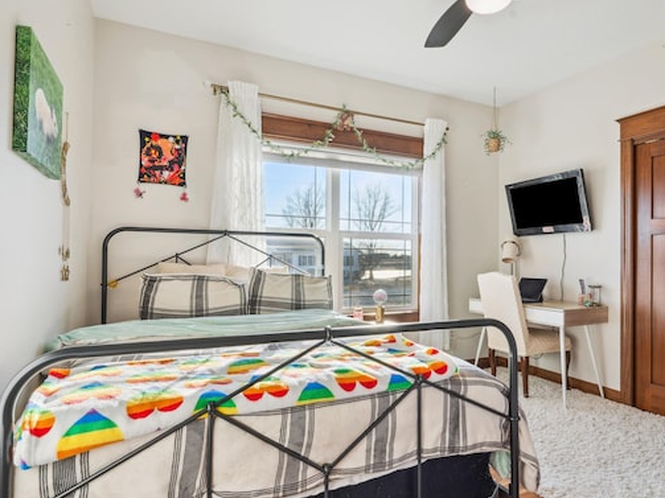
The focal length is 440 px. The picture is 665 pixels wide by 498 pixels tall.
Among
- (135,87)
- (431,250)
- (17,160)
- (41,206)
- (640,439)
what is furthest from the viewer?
(431,250)

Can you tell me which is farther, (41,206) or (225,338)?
(41,206)

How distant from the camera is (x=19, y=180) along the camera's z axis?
1525mm

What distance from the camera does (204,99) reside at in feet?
10.4

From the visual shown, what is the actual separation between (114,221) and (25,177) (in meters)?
1.42

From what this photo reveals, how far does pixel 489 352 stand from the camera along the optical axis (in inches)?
140

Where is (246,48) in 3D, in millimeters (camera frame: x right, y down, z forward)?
(-615, -1460, 3264)

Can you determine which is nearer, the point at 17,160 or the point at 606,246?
the point at 17,160

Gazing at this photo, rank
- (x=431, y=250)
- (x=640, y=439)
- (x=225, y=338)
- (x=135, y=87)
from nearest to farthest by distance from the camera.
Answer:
(x=225, y=338), (x=640, y=439), (x=135, y=87), (x=431, y=250)

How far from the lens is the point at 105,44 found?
9.73ft

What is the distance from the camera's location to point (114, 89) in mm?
2965

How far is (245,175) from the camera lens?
125 inches

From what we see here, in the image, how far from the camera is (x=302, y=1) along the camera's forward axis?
8.76 feet

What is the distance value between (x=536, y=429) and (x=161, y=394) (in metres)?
2.35

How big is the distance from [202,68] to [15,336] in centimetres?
230

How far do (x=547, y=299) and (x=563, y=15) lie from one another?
85.9 inches

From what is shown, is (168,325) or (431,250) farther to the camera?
(431,250)

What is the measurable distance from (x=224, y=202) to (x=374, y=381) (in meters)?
2.20

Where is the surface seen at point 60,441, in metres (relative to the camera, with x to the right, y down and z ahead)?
(-0.55, 0.39, 0.92)

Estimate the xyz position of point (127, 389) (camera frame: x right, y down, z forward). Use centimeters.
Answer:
(-50, 35, 112)

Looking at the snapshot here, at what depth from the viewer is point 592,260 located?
3.30 m

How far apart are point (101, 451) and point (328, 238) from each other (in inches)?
109

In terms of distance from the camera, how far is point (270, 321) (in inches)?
84.0
